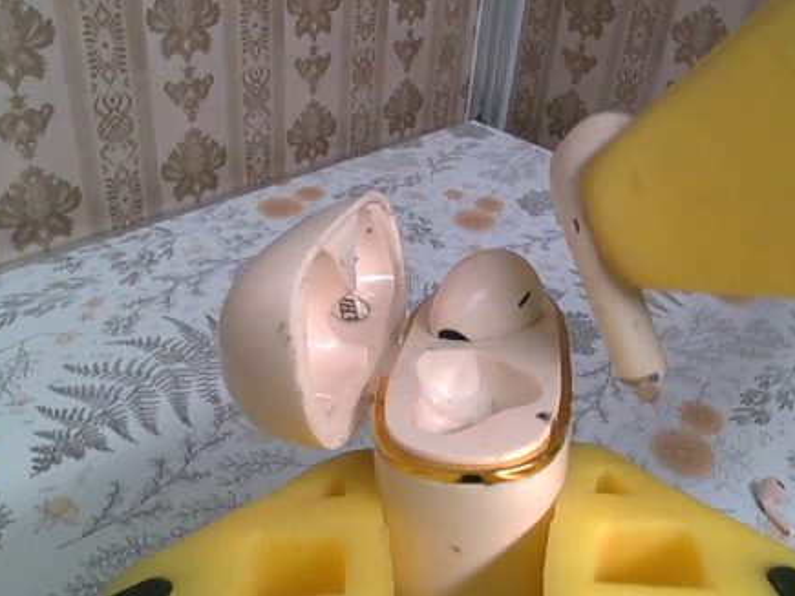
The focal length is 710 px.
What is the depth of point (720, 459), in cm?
44.2
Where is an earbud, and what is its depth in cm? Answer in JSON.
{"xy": [490, 295], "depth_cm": 9.5}
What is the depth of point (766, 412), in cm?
48.5
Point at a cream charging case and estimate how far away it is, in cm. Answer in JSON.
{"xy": [457, 381], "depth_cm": 8.4}
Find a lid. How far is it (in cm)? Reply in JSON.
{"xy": [284, 375], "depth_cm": 6.9}
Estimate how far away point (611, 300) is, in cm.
8.0
